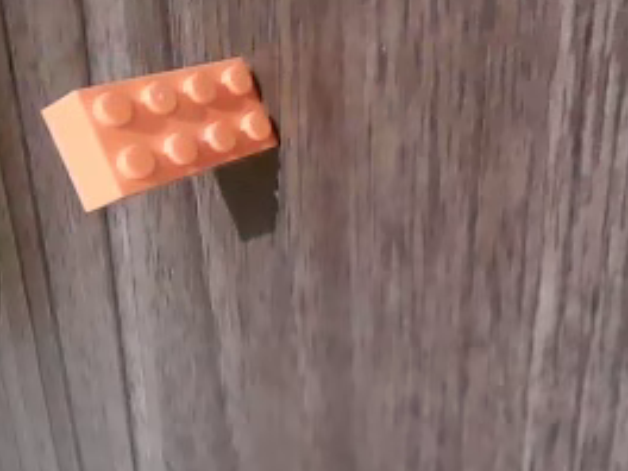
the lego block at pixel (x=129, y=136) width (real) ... 0.6 in
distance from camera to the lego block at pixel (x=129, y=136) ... 4.8 in
